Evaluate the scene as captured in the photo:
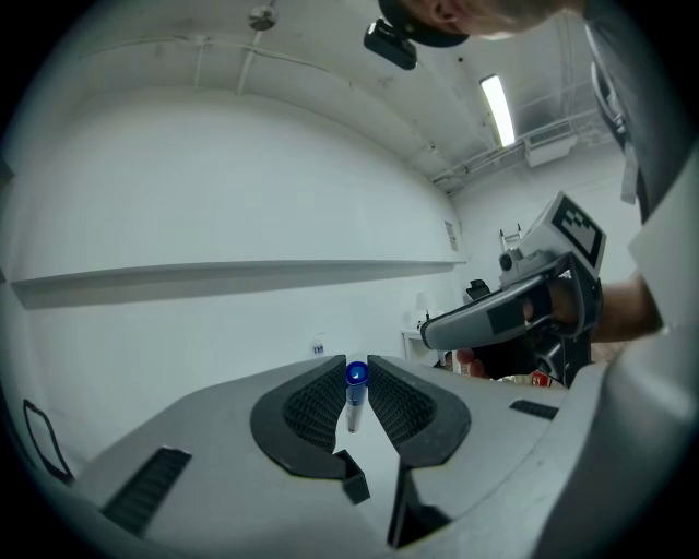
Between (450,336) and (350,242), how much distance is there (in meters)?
1.005

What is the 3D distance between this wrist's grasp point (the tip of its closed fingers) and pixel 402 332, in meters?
1.478

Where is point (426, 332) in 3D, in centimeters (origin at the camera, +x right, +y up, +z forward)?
(6.2, -4.4, 12.4)

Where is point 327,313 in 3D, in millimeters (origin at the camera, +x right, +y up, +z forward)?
(-149, -224, 1030)

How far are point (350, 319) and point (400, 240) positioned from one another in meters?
0.841

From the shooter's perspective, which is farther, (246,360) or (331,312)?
(331,312)

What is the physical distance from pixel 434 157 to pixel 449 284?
190.9cm

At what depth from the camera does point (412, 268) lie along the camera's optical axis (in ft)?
5.629

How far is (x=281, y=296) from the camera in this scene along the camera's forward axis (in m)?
0.874

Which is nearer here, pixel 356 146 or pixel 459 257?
pixel 356 146

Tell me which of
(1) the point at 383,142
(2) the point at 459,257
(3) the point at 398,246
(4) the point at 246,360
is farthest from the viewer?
(2) the point at 459,257

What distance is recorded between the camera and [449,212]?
2718 mm

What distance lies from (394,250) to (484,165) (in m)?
2.590

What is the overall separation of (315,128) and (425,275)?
1.886m

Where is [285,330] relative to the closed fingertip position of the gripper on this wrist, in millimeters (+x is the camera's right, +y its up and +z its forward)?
(-368, -233, 749)

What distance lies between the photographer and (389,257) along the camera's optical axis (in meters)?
1.298

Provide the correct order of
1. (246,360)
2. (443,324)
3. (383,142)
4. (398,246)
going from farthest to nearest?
(383,142)
(398,246)
(246,360)
(443,324)

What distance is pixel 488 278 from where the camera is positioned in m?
2.689

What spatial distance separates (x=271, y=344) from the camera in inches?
31.44

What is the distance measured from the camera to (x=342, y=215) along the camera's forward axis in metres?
1.078

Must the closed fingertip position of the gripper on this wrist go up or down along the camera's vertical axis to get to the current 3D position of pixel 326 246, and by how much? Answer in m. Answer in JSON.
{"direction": "up", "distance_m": 0.246}

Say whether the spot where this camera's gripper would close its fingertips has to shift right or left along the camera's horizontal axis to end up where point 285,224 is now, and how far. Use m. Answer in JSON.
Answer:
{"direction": "left", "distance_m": 0.353}

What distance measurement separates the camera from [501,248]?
2446mm

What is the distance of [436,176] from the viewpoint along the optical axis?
92.38 inches

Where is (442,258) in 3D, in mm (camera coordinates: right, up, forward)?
(1235, 277, 2026)

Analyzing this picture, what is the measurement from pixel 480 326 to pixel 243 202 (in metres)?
0.956

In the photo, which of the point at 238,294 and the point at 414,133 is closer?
the point at 238,294
